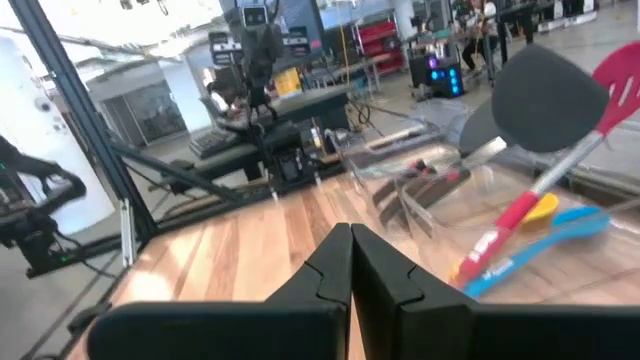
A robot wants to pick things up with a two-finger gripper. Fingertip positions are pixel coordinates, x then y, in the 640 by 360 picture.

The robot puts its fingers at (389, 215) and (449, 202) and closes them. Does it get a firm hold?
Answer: Yes

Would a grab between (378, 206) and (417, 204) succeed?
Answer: No

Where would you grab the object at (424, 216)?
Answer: [[390, 215], [434, 213]]

